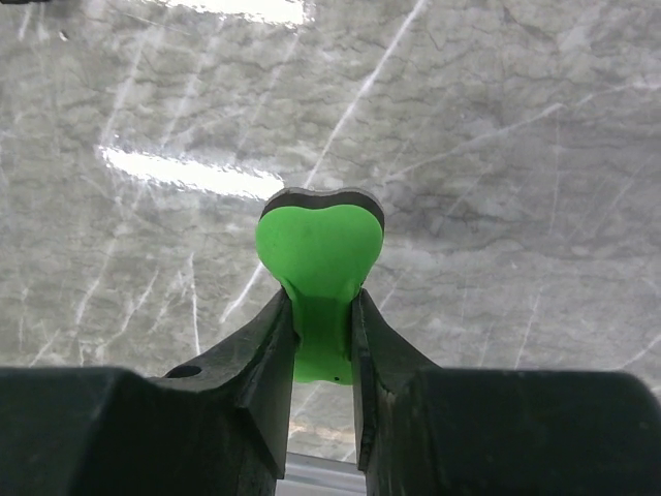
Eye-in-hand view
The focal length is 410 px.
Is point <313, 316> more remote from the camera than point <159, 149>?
No.
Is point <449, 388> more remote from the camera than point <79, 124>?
No.
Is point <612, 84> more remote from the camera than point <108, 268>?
No.
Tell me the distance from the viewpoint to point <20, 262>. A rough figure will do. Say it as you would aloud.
Two hundred forty-nine millimetres.
